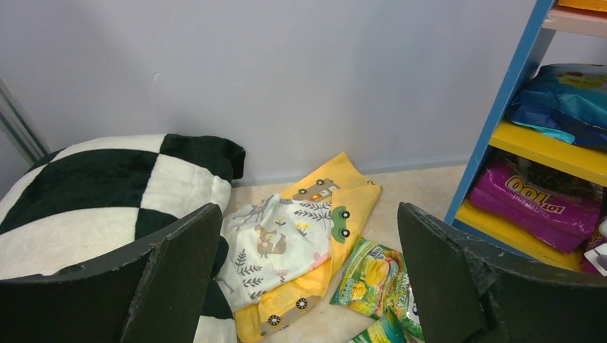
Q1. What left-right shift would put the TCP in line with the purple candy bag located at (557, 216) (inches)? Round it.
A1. right: 12 in

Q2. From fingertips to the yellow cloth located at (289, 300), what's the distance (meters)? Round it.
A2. about 0.39 m

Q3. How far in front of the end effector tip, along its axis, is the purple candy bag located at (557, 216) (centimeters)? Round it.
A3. about 12 cm

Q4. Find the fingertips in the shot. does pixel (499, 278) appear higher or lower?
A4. lower

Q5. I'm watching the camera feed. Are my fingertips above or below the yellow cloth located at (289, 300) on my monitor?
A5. above

